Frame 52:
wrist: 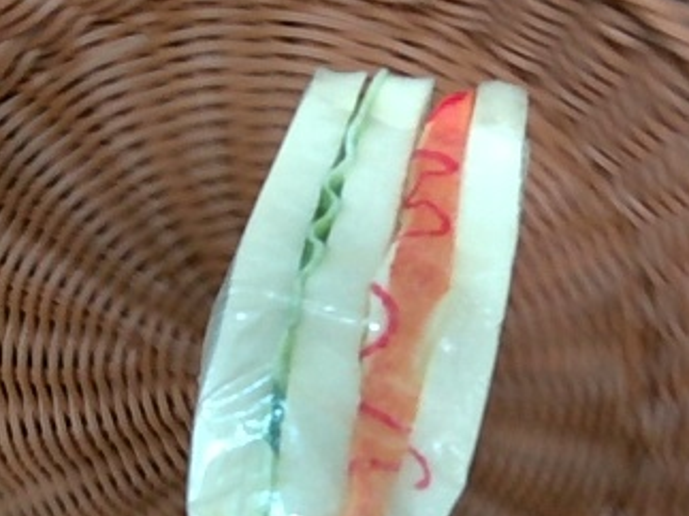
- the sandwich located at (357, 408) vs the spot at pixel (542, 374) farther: spot at pixel (542, 374)
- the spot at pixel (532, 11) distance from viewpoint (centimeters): 20.4
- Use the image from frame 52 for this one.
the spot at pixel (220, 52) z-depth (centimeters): 23.3
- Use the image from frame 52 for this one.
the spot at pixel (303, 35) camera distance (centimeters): 23.0
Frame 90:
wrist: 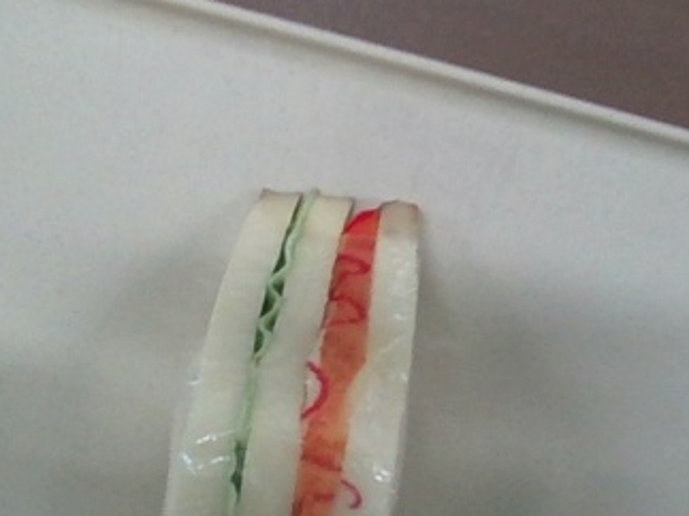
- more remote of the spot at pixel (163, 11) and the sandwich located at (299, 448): spot at pixel (163, 11)
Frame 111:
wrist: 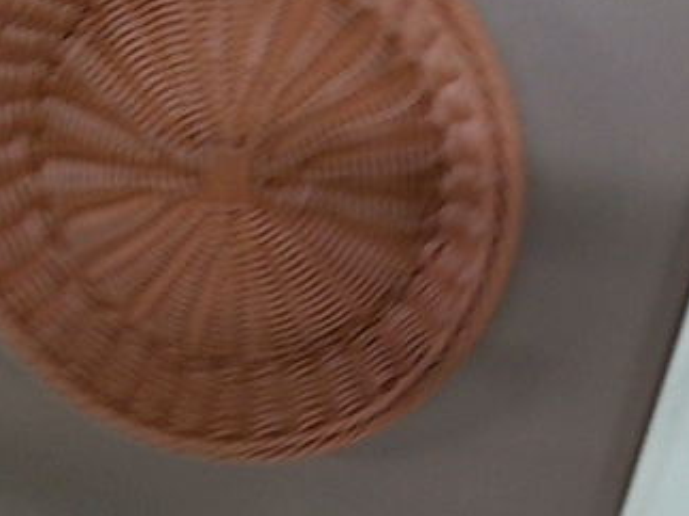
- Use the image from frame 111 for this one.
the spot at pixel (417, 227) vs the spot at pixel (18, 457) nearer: spot at pixel (417, 227)
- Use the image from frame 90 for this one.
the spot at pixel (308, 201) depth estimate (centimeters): 23.1
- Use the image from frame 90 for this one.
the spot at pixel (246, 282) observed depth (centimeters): 19.7
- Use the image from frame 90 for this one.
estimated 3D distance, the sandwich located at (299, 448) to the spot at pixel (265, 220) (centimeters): 7.3
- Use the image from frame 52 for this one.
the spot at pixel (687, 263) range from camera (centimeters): 21.9
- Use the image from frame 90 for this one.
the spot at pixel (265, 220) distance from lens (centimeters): 22.4
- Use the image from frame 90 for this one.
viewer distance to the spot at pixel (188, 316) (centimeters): 24.3
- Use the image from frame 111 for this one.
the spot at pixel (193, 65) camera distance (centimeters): 43.2
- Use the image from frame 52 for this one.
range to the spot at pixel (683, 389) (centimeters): 22.8
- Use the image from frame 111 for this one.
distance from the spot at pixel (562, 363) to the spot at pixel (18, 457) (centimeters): 34.2
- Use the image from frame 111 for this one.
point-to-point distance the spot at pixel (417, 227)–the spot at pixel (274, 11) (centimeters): 13.0
